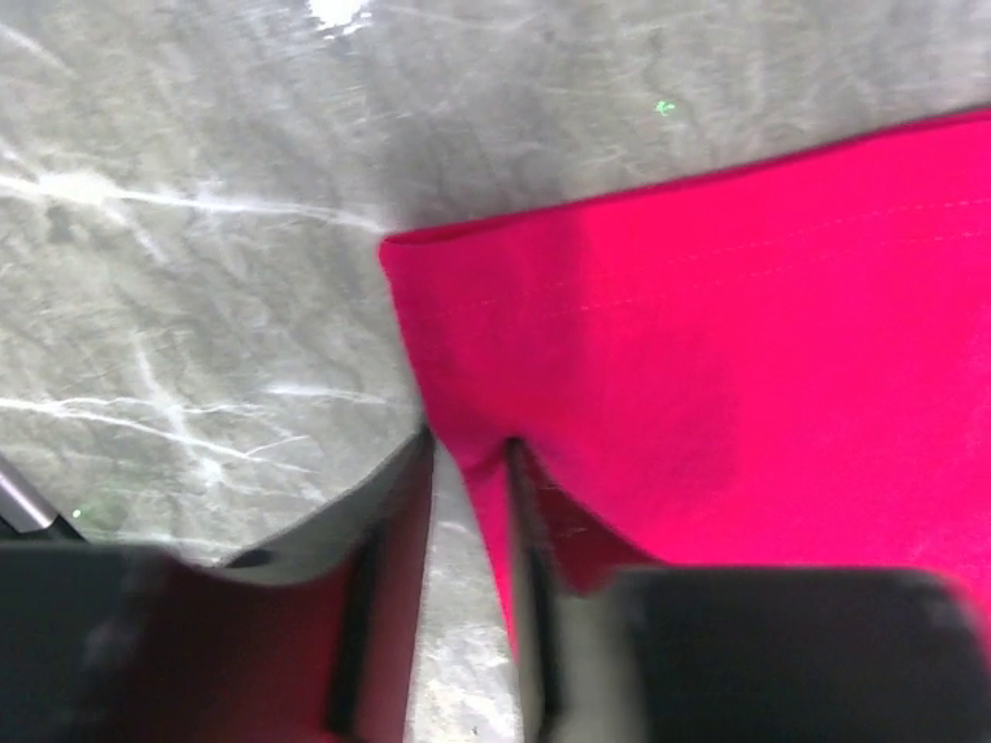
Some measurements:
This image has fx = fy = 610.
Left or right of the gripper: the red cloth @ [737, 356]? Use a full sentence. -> For alignment with the red cloth @ [737, 356], the direction of travel is right.
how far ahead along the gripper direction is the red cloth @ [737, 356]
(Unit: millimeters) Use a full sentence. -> In the gripper's forward direction, the gap from the tips to the red cloth @ [737, 356] measures 6 millimeters.
